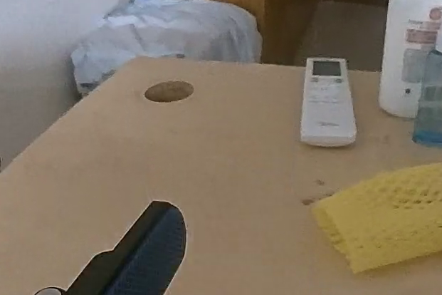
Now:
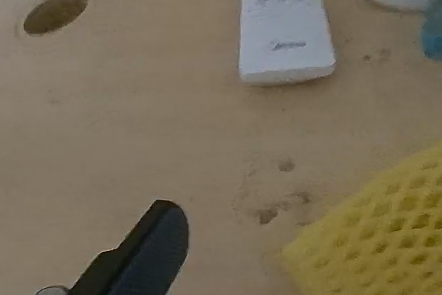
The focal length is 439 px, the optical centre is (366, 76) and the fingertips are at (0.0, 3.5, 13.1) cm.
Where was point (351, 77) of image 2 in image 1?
[366, 147]
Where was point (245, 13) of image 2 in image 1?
[304, 106]
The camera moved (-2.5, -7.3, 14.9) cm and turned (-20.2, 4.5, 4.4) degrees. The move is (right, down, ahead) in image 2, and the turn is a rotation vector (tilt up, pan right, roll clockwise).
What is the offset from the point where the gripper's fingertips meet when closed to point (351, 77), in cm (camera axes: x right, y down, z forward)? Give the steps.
Same point in image 1: (366, 147)
Lens distortion: small
With the camera's turn undone = (366, 147) rotated by (20.2, -4.5, -4.4) degrees = (330, -8)
Disparity in y = -8 - 77 = -85 px
Pixels from centre = -8 - 76 = -84 px
Depth = (focal length * move down - pixels from centre * move ahead) / disparity = (439 * (-7.3) - (-84) * 14.9) / (-85) = (-3204.7 - (-1251.6)) / (-85) = -1953.1 / (-85) = 23.0 cm
Right of the camera = (x - centre x) * depth / focal length = (351 - 366) * 23.0 / 439 = -0.8 cm
Down from the camera = (y - centre y) * depth / focal length = (77 - 76) * 23.0 / 439 = 0.1 cm
From the fingertips = (right, down, depth) - fingertips = (-0.8, 0.1, 23.0) - (0.0, 3.5, 13.1) = (-0.8, -3.4, 9.9) cm
Is that point where the fingertips would close? no
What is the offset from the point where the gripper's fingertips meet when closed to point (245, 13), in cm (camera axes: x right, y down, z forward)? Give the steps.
Same point in image 1: (304, 106)
Lens distortion: small
With the camera's turn undone = (304, 106) rotated by (20.2, -4.5, -4.4) degrees = (261, -46)
Disparity in y = -46 - 13 = -59 px
Pixels from centre = -46 - 76 = -122 px
Depth = (focal length * move down - pixels from centre * move ahead) / disparity = (439 * (-7.3) - (-122) * 14.9) / (-59) = (-3204.7 - (-1817.8)) / (-59) = -1386.9 / (-59) = 23.5 cm
Right of the camera ≈ -6.7 cm
Down from the camera ≈ -3.5 cm
From the fingertips = (right, down, depth) - fingertips = (-6.7, -3.5, 23.5) - (0.0, 3.5, 13.1) = (-6.7, -7.0, 10.4) cm
Is that point where the fingertips would close? no
